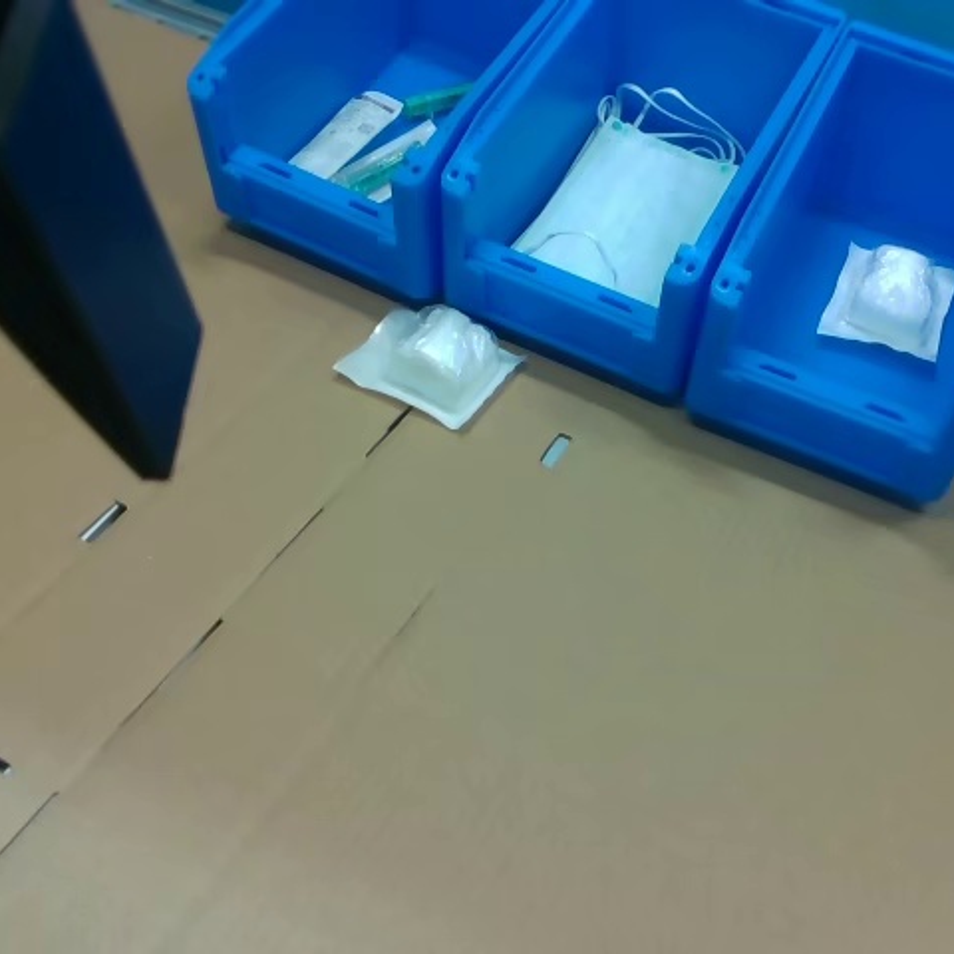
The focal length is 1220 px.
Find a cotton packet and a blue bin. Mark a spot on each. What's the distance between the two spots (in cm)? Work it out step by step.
Cotton packet: pixel (430, 358), depth ≈ 67.0 cm
Blue bin: pixel (929, 150), depth ≈ 75.4 cm
Difference across the image ≈ 32.4 cm
Depth difference = 75.4 − 67.0 = 8.4 cm
Total distance = √(difference across the image² + depth difference²) = √(32.4² + 8.4²) = 33.5 cm
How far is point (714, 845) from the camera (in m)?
0.529
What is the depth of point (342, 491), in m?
0.635
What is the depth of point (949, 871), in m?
0.536
